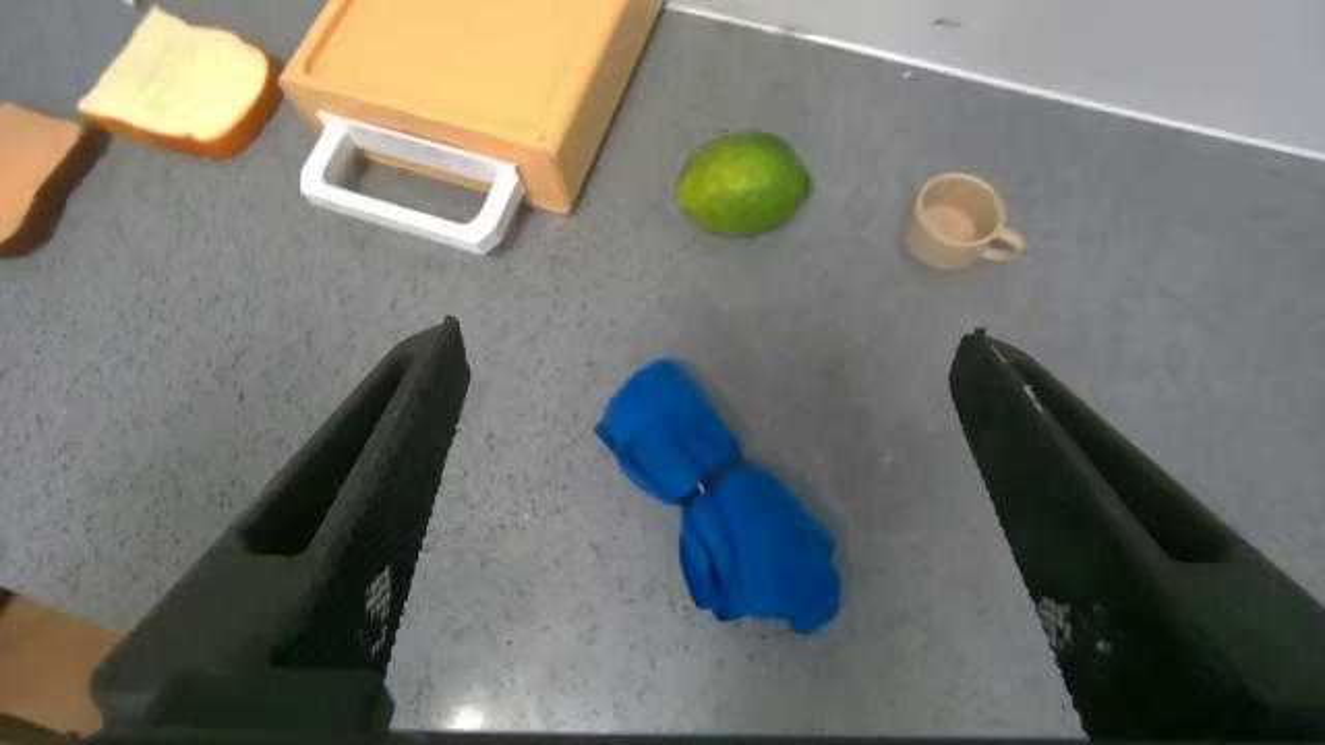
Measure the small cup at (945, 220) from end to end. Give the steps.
True size ≈ 5.8 cm
Endpoints: (911, 220), (1005, 220)
Apparent size = 1005 - 911 = 94 px
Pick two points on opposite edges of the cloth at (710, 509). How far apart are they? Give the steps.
True size ≈ 16.7 cm
Endpoints: (612, 399), (816, 628)
Apparent size = sqrt((816 - 612)^2 + (628 - 399)^2) = 307 px
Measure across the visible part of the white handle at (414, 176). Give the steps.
True size ≈ 6.4 cm
Endpoints: (399, 229), (425, 139)
Apparent size = sqrt((425 - 399)^2 + (229 - 139)^2) = 94 px
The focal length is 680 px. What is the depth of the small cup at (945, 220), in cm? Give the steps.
Depth = focal length * true size / apparent size = 680 * 5.8 / 94 = 42.0 cm
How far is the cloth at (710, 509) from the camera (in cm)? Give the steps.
Depth = focal length * true size / apparent size = 680 * 16.7 / 307 = 37.0 cm
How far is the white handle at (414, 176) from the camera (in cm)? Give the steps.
Depth = focal length * true size / apparent size = 680 * 6.4 / 94 = 46.3 cm
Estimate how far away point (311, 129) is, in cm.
51.7
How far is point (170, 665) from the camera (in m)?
0.061
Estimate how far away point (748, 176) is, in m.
0.419
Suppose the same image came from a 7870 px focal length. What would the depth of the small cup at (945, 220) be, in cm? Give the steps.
Depth = focal length * true size / apparent size = 7870 * 5.8 / 94 = 485.6 cm
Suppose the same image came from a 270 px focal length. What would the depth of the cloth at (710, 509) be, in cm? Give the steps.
Depth = focal length * true size / apparent size = 270 * 16.7 / 307 = 14.7 cm
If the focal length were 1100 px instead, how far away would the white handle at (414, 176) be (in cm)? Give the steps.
Depth = focal length * true size / apparent size = 1100 * 6.4 / 94 = 74.9 cm
